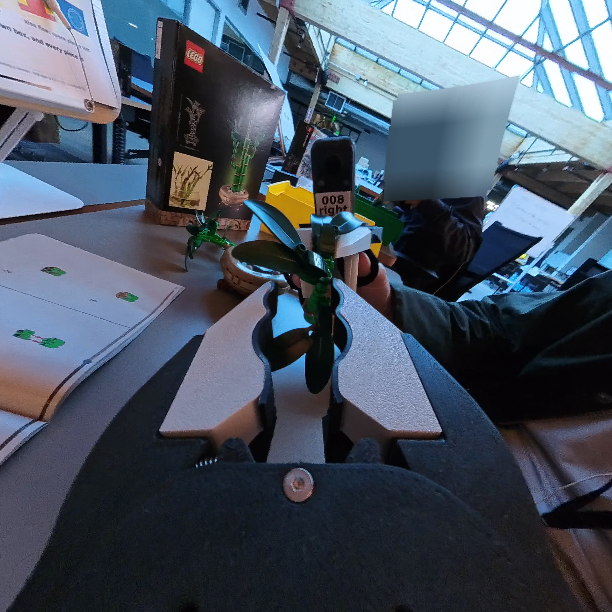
From the camera, how far is the spot at pixel (26, 396)? Tell me briefly.
Approximately 16.5 centimetres.
From this vantage point, how far off is the spot at pixel (89, 139)? Tell me briefly.
267.1 centimetres or so.
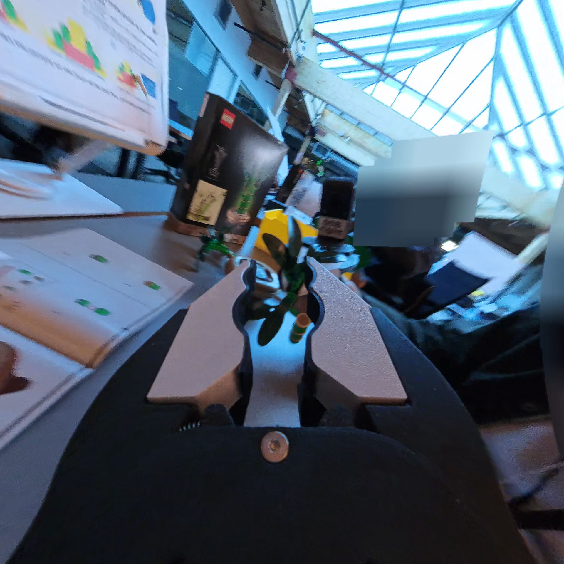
From the camera, how far is the spot at pixel (227, 356)? Tell me briefly.
Approximately 7.5 centimetres.
From this vantage point, how far off is the spot at pixel (364, 336)? Tell me briefly.
8.1 centimetres or so.
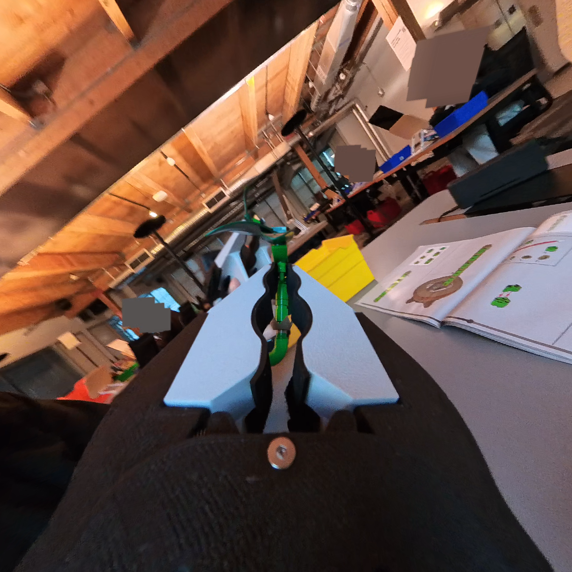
From the camera, how far is the spot at pixel (509, 220)? Tell me briefly.
Approximately 34.4 centimetres.
From this vantage point, how far off is the spot at pixel (571, 311)? Tell me briefly.
18.2 centimetres or so.
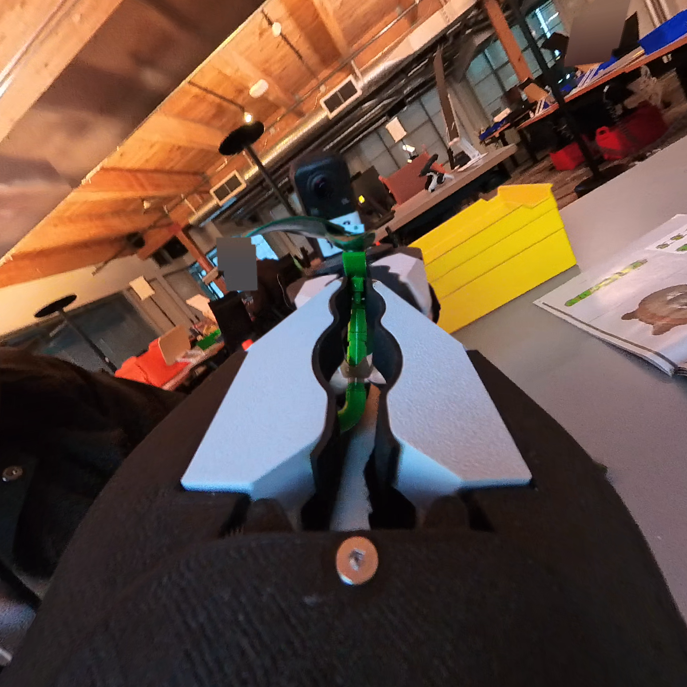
From the camera, how far is the spot at pixel (497, 547)? Tell me briefly.
Approximately 5.3 centimetres.
From this vantage point, how far off is the spot at pixel (645, 144)? Tell me briefly.
278.9 centimetres or so.
